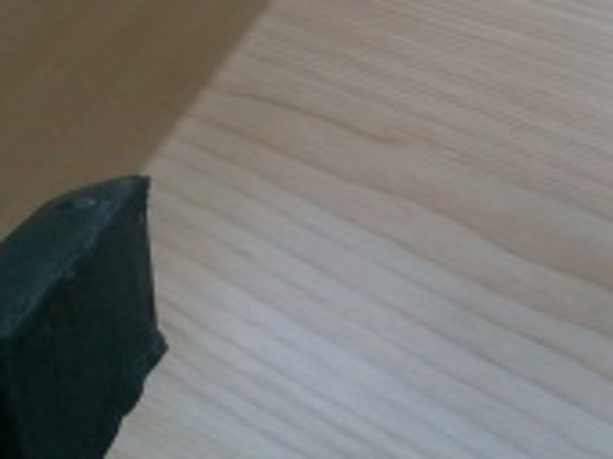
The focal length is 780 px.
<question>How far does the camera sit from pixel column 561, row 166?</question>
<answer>19.9 centimeters</answer>
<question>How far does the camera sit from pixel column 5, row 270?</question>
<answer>7.4 centimeters</answer>
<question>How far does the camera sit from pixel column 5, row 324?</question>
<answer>6.6 centimeters</answer>
